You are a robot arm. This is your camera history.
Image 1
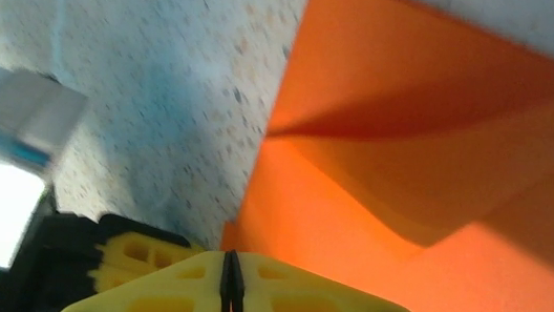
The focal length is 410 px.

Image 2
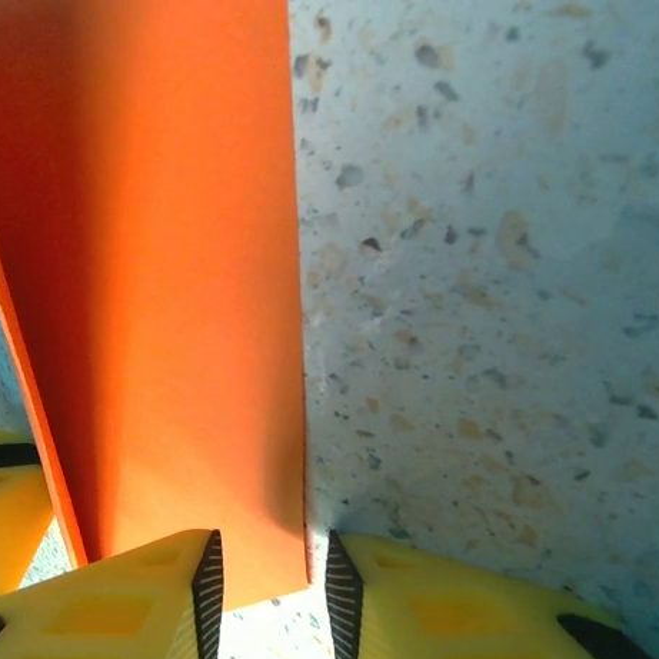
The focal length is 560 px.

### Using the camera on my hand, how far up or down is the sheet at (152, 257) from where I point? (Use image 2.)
In the eye-in-hand camera, the up/down gap between the gripper's aim and the sheet at (152, 257) is 4.4 centimetres up.

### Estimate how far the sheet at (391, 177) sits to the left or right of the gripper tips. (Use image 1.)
The lateral shift required before the jaws line up with the sheet at (391, 177) is 4.3 centimetres right.

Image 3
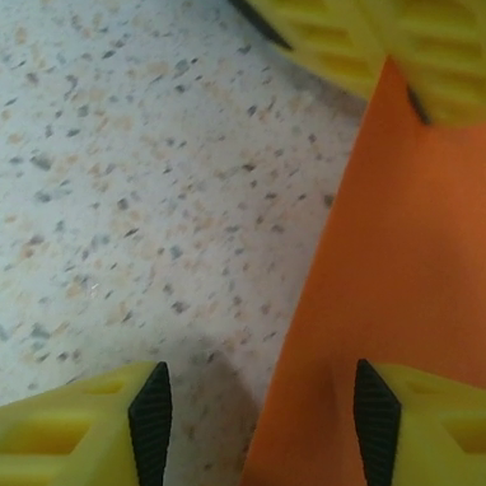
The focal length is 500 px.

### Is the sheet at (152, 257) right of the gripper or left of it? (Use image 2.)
For alignment with the sheet at (152, 257), the direction of travel is left.

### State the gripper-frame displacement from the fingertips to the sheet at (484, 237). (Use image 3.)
The gripper-frame move from the fingertips to the sheet at (484, 237) is 5.9 centimetres right, 0.5 centimetres up and 4.7 centimetres forward.

